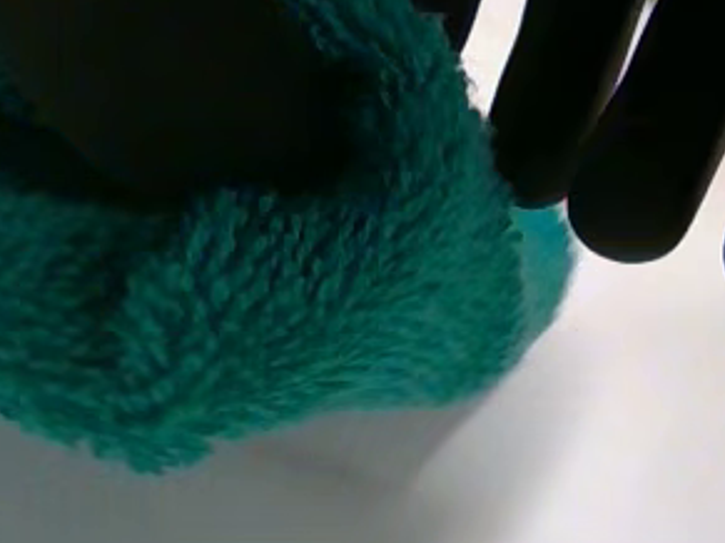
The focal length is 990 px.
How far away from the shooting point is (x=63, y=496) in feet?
0.575

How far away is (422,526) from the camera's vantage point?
21.5cm

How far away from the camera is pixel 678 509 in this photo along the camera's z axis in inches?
10.75

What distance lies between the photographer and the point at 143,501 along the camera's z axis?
0.599 ft

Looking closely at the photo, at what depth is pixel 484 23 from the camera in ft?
1.392

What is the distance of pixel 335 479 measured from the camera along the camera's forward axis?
0.210 metres

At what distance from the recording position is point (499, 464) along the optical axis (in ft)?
0.795

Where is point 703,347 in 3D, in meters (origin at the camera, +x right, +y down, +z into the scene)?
(0.124, 0.028, 0.346)

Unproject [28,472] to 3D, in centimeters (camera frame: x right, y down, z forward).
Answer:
(-5.6, 3.4, 17.5)

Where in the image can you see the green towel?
(203, 267)

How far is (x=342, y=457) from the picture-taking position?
21.6 cm
